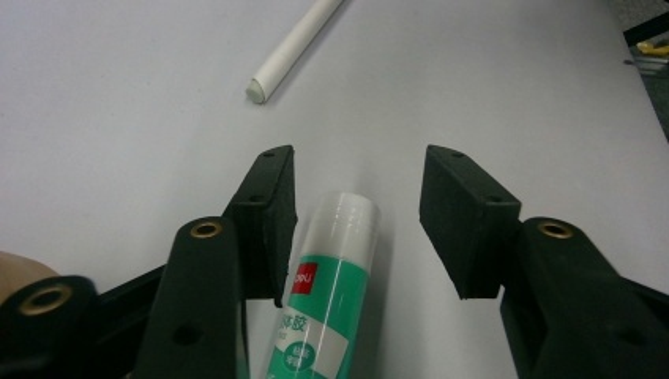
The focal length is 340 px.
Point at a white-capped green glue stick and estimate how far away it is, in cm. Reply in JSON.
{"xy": [314, 343], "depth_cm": 10.2}
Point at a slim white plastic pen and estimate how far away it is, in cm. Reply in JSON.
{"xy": [265, 81], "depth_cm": 17.7}
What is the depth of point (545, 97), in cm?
18.1
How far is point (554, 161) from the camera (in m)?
0.16
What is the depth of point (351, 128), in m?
0.17
